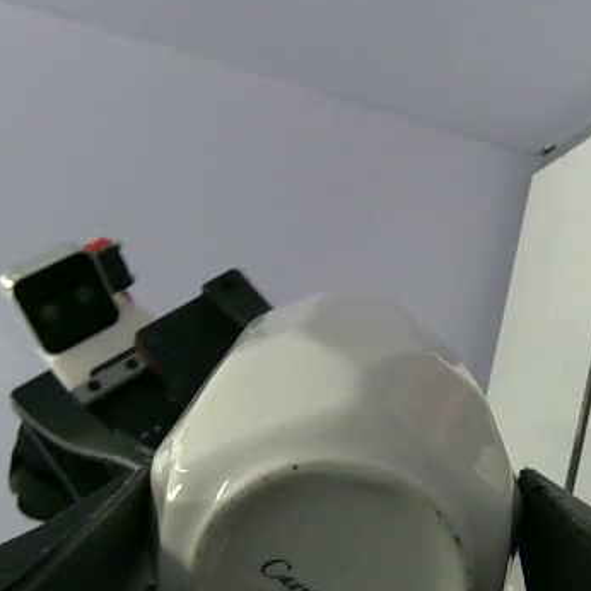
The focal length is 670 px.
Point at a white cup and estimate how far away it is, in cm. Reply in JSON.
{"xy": [335, 484], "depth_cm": 10.2}
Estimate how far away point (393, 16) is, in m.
0.679
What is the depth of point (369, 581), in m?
0.109
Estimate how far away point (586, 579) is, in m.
0.093
